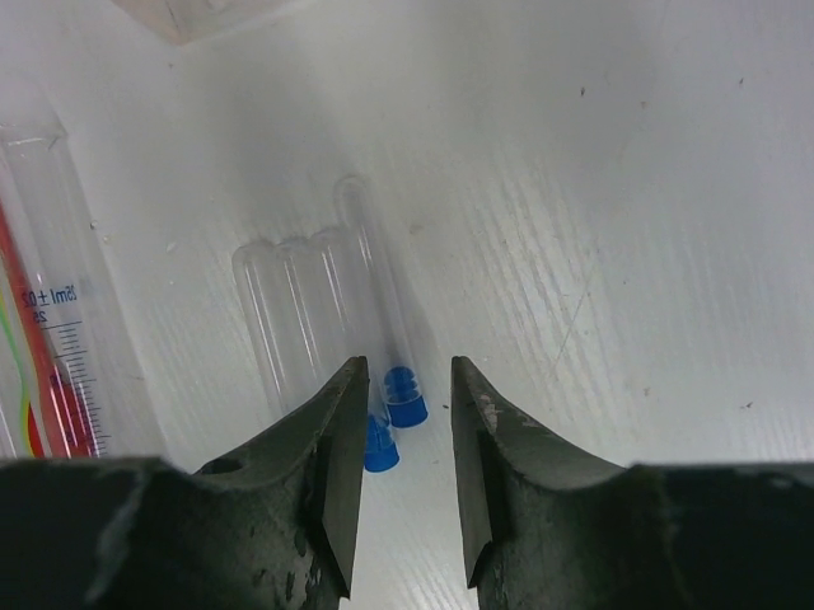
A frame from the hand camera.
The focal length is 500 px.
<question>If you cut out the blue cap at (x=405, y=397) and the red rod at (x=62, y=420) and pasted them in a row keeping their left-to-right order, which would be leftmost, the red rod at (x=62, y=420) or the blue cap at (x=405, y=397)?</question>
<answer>the red rod</answer>
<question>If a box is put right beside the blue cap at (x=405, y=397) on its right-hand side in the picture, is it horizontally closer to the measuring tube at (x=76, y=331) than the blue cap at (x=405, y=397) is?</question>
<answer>no</answer>
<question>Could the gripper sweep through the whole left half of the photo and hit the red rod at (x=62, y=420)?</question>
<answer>yes</answer>
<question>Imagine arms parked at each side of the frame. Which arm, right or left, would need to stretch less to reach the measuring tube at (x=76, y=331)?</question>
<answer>left</answer>
